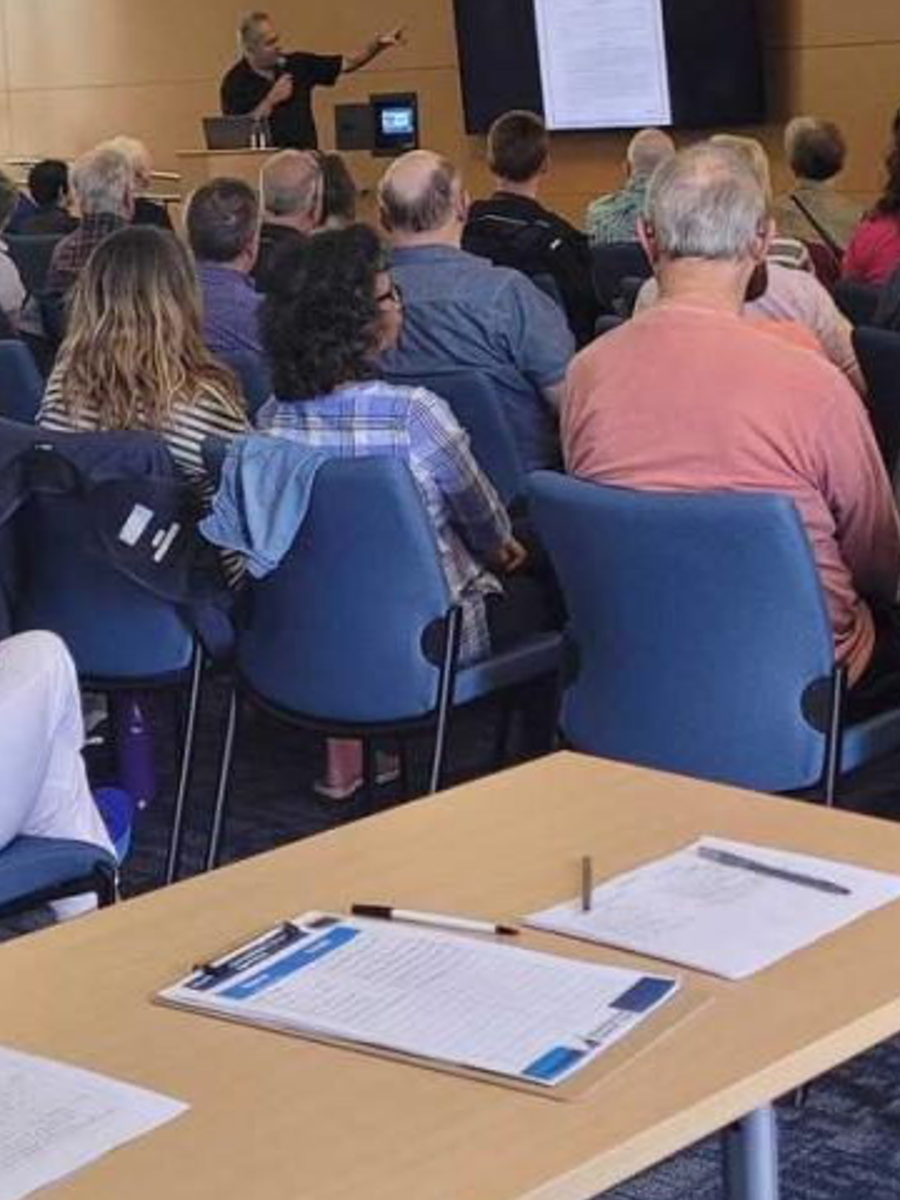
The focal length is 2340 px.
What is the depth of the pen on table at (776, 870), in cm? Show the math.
Edges: (701, 849), (852, 891)
Actual span: about 14.3 cm
Apparent span = sqrt((852 - 701)^2 + (891 - 849)^2) = 157 px
Depth = focal length * actual span / apparent span = 2340 * 14.3 / 157 = 213.1 cm
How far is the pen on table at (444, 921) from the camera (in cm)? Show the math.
Edges: (351, 908), (516, 934)
Actual span: about 14.6 cm
Apparent span = sqrt((516 - 351)^2 + (934 - 908)^2) = 167 px
Depth = focal length * actual span / apparent span = 2340 * 14.6 / 167 = 204.6 cm
